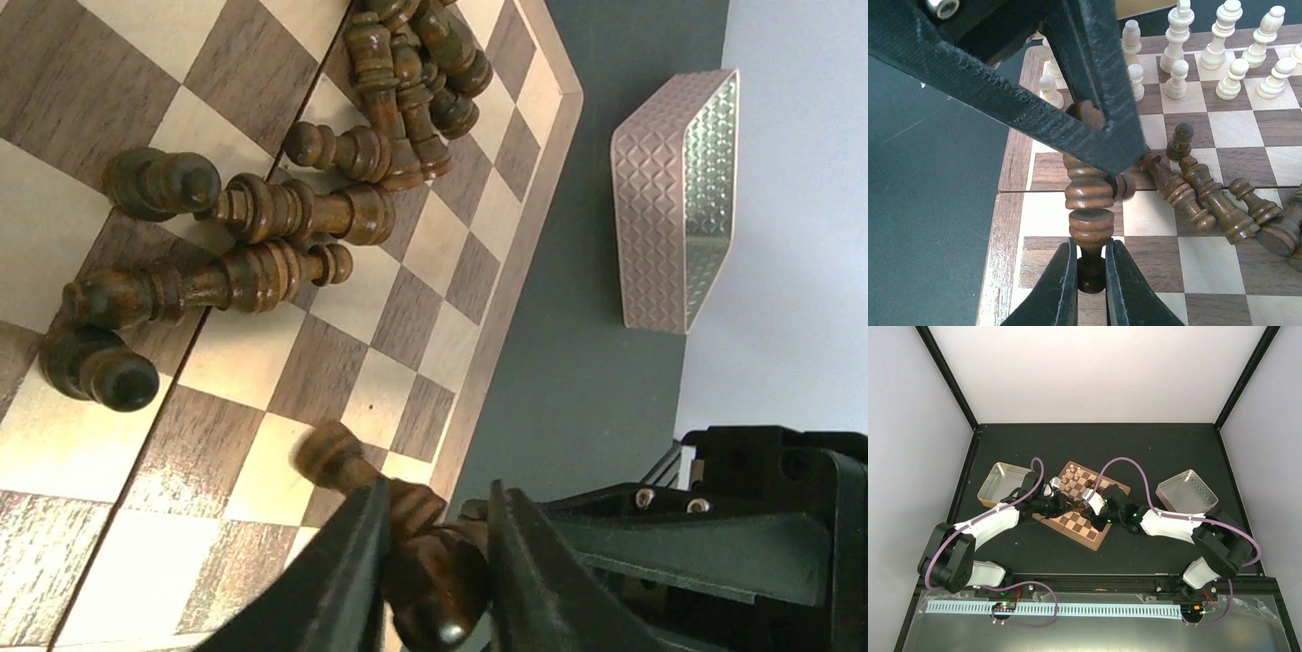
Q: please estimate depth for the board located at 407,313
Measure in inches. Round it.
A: 8
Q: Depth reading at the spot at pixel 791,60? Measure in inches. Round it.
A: 23
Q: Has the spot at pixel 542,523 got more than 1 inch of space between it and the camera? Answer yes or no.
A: yes
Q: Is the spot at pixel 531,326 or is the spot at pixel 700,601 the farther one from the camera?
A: spot at pixel 531,326
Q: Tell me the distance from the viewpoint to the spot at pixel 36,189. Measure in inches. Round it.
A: 4
